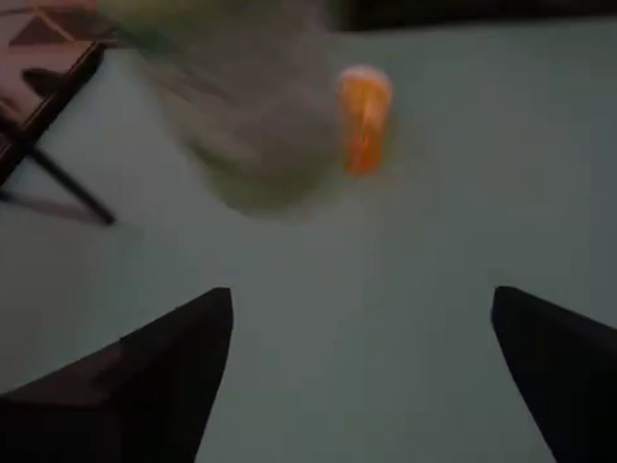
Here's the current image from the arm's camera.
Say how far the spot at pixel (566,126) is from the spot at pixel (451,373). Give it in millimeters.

Roughly 184 mm in a straight line.

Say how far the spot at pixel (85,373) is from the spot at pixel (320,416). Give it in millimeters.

Roughly 193 mm in a straight line.

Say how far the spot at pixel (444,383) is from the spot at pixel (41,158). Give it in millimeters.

Roughly 322 mm in a straight line.

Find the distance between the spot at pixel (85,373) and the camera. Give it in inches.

Somewhere near 2.5 in.

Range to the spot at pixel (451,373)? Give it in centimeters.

Approximately 22.1 cm.

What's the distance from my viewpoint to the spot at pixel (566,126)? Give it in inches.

The depth is 10.7 in.

